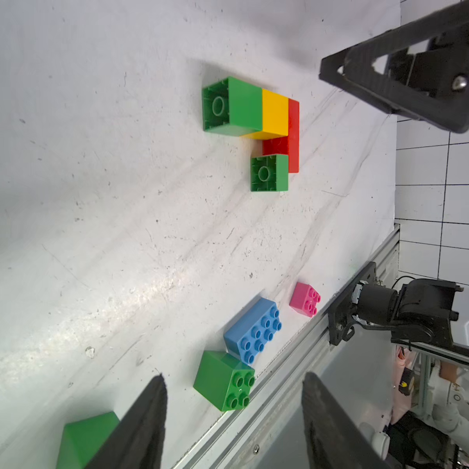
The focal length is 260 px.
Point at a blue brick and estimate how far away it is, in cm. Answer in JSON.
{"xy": [254, 329], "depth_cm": 26.2}
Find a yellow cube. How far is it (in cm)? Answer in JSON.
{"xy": [274, 101], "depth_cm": 22.7}
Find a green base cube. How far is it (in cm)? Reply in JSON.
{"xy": [269, 168], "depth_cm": 24.8}
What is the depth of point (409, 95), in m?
0.163
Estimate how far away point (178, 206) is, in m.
0.208
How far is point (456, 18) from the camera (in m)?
0.144
